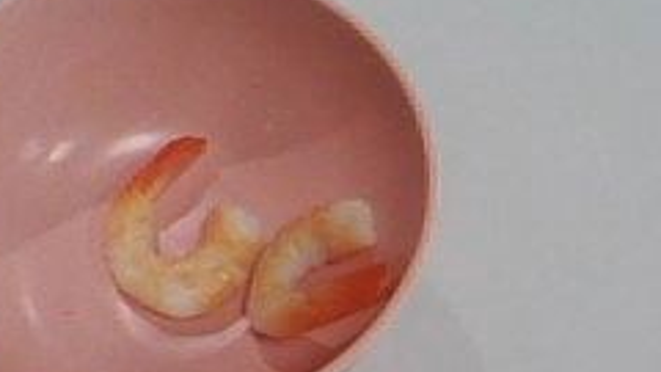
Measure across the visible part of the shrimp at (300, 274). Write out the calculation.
True size ≈ 3.7 cm
Endpoints: (248, 296), (373, 244)
Apparent size = √((373 - 248)² + (296 - 244)²) = 135 px
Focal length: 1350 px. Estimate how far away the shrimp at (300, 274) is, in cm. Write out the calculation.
Depth = focal length · true size / apparent size = 1350 · 3.7 / 135 = 37.0 cm
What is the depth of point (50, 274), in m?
0.367
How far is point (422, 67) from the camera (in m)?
0.419
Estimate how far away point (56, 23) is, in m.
0.362
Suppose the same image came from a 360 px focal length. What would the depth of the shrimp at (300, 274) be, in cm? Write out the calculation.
Depth = focal length · true size / apparent size = 360 · 3.7 / 135 = 9.9 cm
